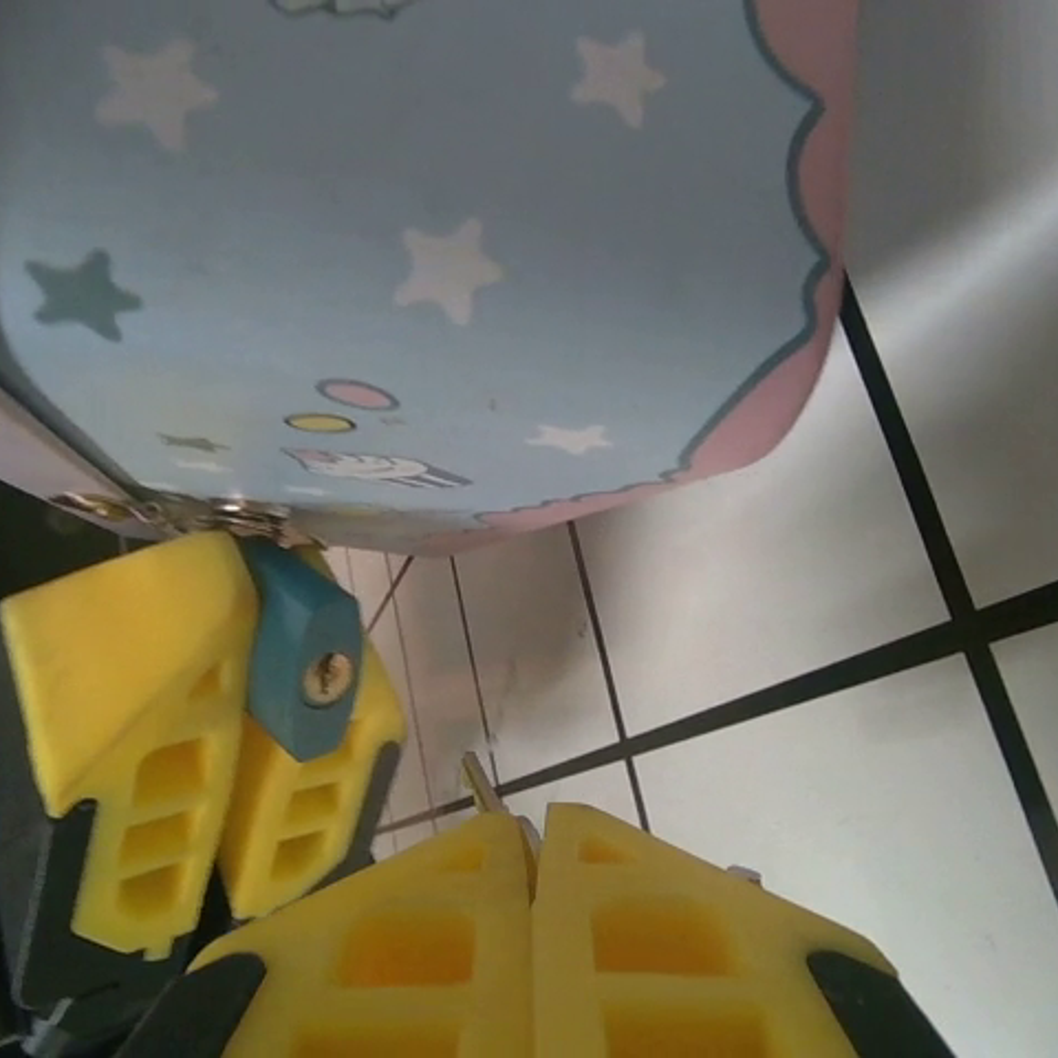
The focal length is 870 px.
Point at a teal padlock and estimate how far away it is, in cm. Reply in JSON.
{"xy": [296, 644], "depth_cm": 11.4}
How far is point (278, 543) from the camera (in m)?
0.124
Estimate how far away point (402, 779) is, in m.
0.421
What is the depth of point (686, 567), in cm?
16.0
